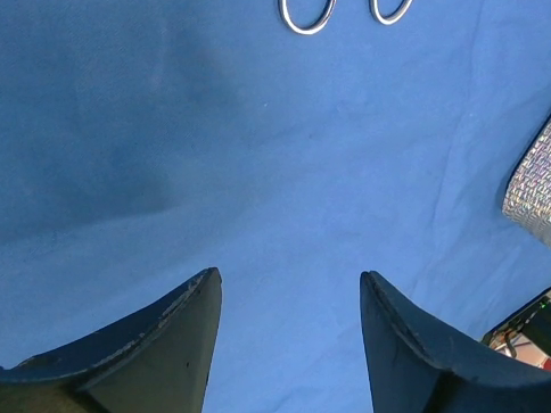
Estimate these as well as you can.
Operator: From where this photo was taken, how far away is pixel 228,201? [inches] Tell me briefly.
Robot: From where the picture was taken, pixel 228,201 is about 7.4 in away.
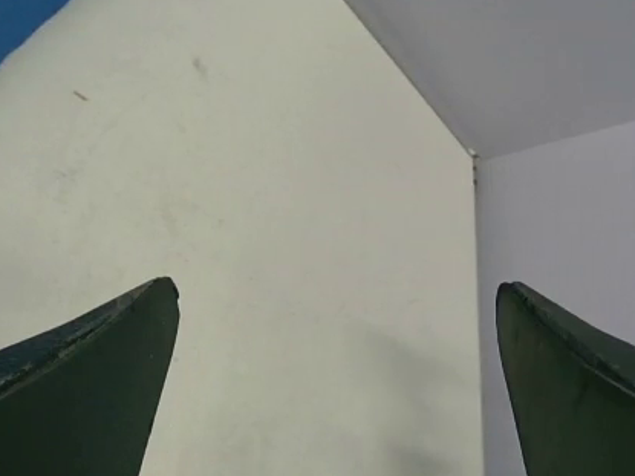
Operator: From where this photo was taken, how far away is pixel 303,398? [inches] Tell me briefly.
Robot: From where the picture was taken, pixel 303,398 is about 21.2 in away.
